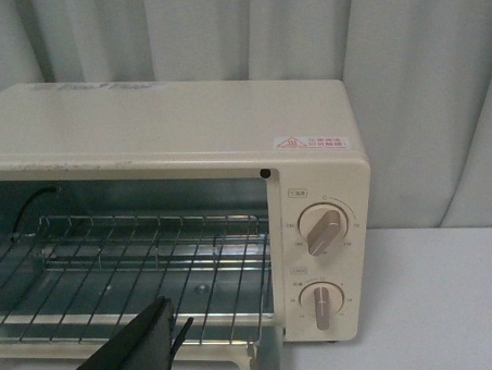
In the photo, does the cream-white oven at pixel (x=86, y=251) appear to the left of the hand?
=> yes
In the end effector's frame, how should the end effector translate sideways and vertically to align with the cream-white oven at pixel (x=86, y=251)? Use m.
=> 0.238 m left / 0.212 m down
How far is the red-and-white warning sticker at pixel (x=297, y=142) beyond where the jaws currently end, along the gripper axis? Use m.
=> 0.219 m
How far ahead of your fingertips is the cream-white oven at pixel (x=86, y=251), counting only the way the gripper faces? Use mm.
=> 303 mm
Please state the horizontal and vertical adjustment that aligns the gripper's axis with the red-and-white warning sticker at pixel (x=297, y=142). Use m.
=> 0.008 m left / 0.050 m down
